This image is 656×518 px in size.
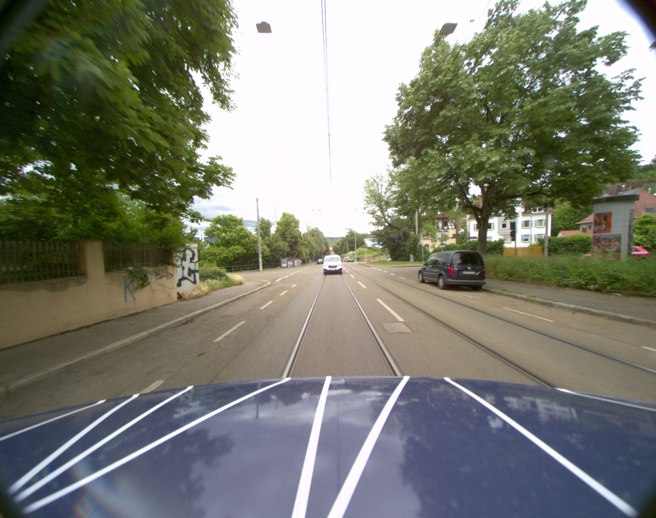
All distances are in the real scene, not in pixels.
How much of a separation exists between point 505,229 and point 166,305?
204ft

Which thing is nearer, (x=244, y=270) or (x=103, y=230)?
(x=103, y=230)

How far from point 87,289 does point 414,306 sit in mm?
8866

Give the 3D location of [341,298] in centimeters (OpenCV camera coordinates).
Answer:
(52, 154, 966)

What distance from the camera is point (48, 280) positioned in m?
4.87

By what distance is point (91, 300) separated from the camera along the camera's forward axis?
563 cm

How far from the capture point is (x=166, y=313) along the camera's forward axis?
7.59 m

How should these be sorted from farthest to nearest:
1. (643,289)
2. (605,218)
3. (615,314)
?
(605,218) > (643,289) > (615,314)

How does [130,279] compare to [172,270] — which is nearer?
[130,279]

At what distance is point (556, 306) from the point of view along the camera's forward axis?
7177 millimetres

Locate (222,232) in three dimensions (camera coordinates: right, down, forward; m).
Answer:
(-16.45, -4.44, 35.51)

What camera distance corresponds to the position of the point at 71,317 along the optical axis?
5193 millimetres

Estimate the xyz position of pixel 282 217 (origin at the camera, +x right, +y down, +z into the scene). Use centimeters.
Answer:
(-1206, -1125, 5952)

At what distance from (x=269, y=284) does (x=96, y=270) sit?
36.0 feet

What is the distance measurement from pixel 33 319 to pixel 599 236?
21994 mm

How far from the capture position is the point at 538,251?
78.4 ft

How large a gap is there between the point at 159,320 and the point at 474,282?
38.3 ft

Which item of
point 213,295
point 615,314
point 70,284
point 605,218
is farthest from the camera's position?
point 605,218

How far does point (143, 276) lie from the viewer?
711 centimetres

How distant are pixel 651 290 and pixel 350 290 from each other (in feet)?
31.8

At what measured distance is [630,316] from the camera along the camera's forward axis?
583 centimetres

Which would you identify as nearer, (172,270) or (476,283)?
(172,270)

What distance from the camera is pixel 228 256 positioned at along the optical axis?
108 ft
